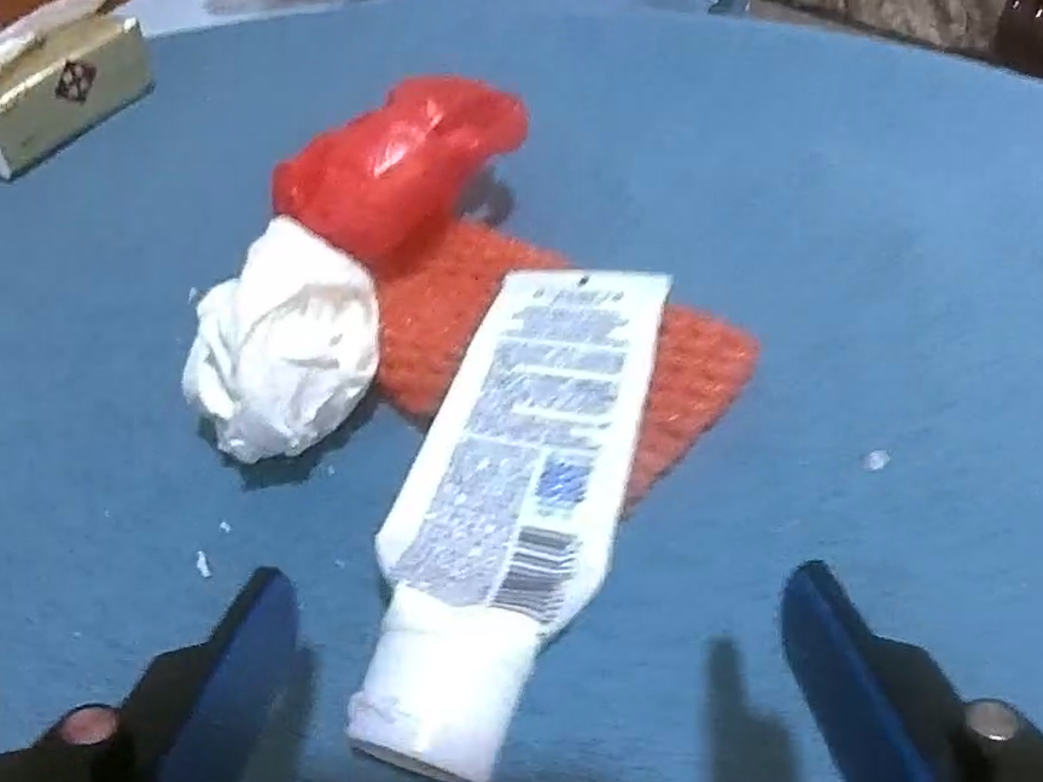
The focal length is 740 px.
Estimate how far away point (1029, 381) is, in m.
0.184
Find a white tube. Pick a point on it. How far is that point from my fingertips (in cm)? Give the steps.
Where the fingertips would meet: pixel (544, 578), depth ≈ 12.9 cm
White tube: pixel (516, 445), depth ≈ 16.4 cm
Forward = object depth - fingertip depth = 16.4 - 12.9 = 3.5 cm
Right of the fingertips ≈ -0.6 cm
Down from the fingertips ≈ -2.1 cm
Total distance = √(forward² + right² + down²) = √(3.5² + (-0.6)² + (-2.1)²) = 4.1 cm
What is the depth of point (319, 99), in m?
0.349
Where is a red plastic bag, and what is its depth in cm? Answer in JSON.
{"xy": [395, 168], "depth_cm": 19.7}
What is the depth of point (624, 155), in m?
0.279
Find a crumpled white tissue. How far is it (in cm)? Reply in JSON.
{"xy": [286, 349], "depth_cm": 16.2}
